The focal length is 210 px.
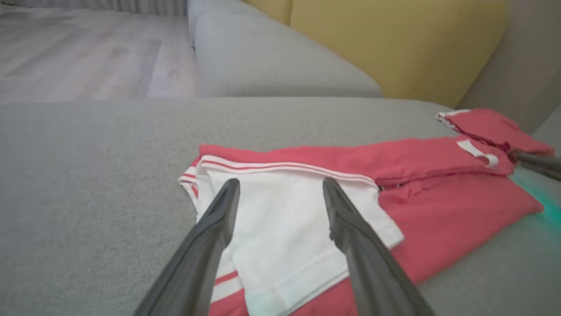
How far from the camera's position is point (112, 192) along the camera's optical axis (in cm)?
17.6

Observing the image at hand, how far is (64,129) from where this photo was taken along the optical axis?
0.230m

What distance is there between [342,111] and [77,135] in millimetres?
366

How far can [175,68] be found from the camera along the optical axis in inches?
54.39

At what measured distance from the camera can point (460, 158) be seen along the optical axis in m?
0.271

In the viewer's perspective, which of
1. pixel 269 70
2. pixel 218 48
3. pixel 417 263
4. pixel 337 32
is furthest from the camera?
pixel 337 32

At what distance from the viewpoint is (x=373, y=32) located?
0.771 metres

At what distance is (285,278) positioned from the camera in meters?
0.135

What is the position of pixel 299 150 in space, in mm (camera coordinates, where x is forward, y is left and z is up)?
(223, -19, 17)

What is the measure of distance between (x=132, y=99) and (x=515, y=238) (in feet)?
1.700

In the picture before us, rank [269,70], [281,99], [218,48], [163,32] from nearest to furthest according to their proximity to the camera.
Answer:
1. [281,99]
2. [269,70]
3. [218,48]
4. [163,32]

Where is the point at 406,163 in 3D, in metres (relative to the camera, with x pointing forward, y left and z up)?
(0.240, -0.142, 0.004)

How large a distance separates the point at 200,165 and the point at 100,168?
0.325 feet

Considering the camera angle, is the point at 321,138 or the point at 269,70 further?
the point at 269,70

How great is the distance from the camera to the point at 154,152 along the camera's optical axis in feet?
0.719

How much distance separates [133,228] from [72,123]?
0.614ft

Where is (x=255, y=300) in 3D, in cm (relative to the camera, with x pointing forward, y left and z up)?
(12.3, 1.5, -7.8)

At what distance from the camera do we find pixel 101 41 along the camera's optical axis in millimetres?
1584

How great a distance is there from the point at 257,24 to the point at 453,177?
1.058 m

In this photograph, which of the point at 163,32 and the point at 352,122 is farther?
the point at 163,32

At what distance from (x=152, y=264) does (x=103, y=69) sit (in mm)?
1571

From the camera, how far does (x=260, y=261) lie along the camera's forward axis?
0.463 feet

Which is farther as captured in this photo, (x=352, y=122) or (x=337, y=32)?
(x=337, y=32)
